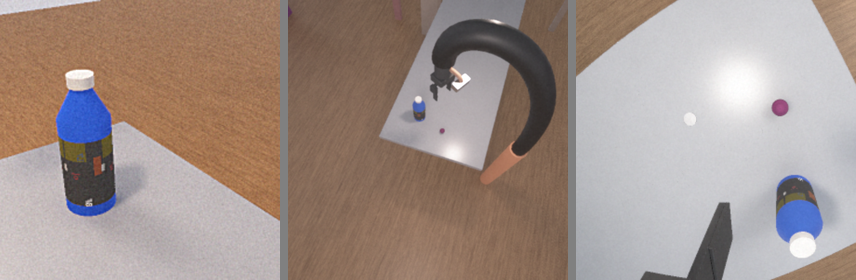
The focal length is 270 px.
What's the camera depth reading for the ball seen at (780, 107) in cm?
I'd say 39.4cm.

Tell me whether the bottle seen at (797, 215) is closer to the camera than the coin seen at (689, 118). Yes or no?
Yes.

Is point (651, 265) at a shallower depth than point (796, 43)? Yes or no?
No.

Who's closer to the camera, point (836, 257) or point (696, 19)?
Point (696, 19) sits closer.

Quick one: depth of point (764, 261) in cm?
I'd say 49.3cm.

which one is more distant point (839, 91) or point (654, 5)
Point (654, 5) sits farther back.

From the ball seen at (780, 107), how far is point (696, 19) in cm?
It's about 20.3cm.

